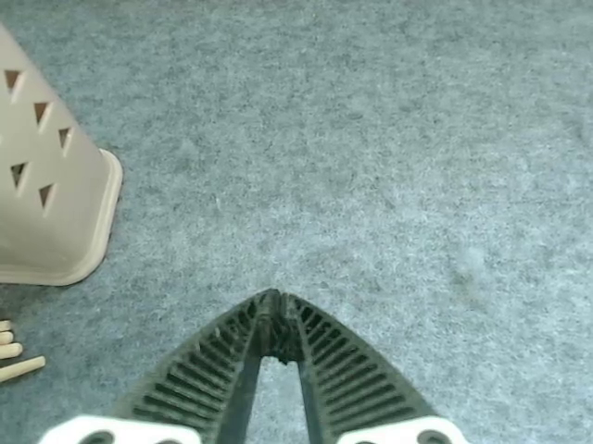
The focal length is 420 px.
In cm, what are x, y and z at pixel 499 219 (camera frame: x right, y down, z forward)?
(9.3, -0.1, 20.3)

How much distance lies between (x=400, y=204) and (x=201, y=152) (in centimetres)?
10.6

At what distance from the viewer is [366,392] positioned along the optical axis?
3.34 inches

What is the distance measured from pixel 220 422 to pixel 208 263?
12.2 centimetres

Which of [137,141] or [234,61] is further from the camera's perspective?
[234,61]

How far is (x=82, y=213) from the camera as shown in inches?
7.21

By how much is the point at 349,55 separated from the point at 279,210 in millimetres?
109

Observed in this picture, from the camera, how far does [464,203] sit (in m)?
0.206

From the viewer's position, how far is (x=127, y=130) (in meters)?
0.226

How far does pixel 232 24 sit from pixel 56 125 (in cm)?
13.6

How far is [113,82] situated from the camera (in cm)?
23.9

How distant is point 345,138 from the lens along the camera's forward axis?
0.223 meters

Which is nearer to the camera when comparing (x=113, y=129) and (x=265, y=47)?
(x=113, y=129)

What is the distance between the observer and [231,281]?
19.1 centimetres

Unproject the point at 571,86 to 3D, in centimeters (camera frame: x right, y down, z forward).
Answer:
(14.9, -7.7, 23.6)

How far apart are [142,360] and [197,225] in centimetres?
6.4

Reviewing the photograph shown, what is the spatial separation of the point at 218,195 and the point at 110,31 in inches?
5.37

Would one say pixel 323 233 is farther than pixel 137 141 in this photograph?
No

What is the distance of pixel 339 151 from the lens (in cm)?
21.9

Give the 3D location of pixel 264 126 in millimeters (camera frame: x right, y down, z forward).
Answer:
(-23, -52, 226)

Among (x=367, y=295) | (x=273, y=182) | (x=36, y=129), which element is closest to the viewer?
(x=36, y=129)

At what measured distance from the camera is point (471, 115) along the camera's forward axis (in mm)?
228

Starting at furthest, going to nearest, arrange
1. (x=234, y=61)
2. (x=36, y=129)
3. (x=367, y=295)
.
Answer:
1. (x=234, y=61)
2. (x=367, y=295)
3. (x=36, y=129)
